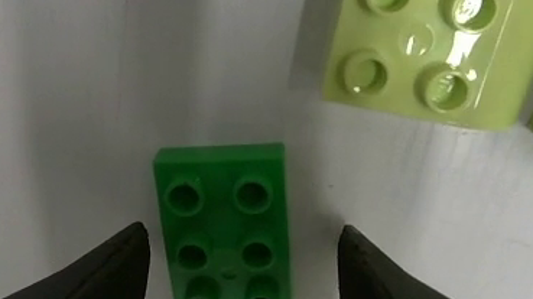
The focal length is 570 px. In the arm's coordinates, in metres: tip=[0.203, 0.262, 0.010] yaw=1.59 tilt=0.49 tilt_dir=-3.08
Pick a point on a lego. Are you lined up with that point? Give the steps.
Lego: at (221, 192)
Where the gripper would land: (240, 238)
Error right in the image ≈ -0.004 m
Error up in the image ≈ 0.018 m
Image right, in the arm's axes = (cos(yaw), sin(yaw)) = (cos(1.59), sin(1.59)) = (-0.019, 1.000)
Image up, in the arm's axes = (-sin(yaw), cos(yaw)) = (-1.000, -0.019)
Move = error right · image right + error up · image up = -0.004 · (-0.019, 1.000) + 0.018 · (-1.000, -0.019) = (-0.018, -0.004) m
Target = tip + move = (0.203, 0.262) + (-0.018, -0.004) = (0.185, 0.258) m
Length of the move = √((-0.018)² + (-0.004)²) = 0.018 m
Lined up (within 0.02 m)? 0.018 < 0.02, so yes
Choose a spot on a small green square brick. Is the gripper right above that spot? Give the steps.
Small green square brick: at (439, 41)
Where the gripper would land: (240, 238)
Error right in the image ≈ 0.040 m
Error up in the image ≈ 0.055 m
Image right, in the arm's axes = (cos(yaw), sin(yaw)) = (cos(1.59), sin(1.59)) = (-0.019, 1.000)
Image up, in the arm's axes = (-sin(yaw), cos(yaw)) = (-1.000, -0.019)
Move = error right · image right + error up · image up = 0.040 · (-0.019, 1.000) + 0.055 · (-1.000, -0.019) = (-0.056, 0.039) m
Target = tip + move = (0.203, 0.262) + (-0.056, 0.039) = (0.147, 0.301) m
Length of the move = √((-0.056)² + 0.039²) = 0.068 m
Lined up (within 0.02 m)? 0.068 ≥ 0.02, so no
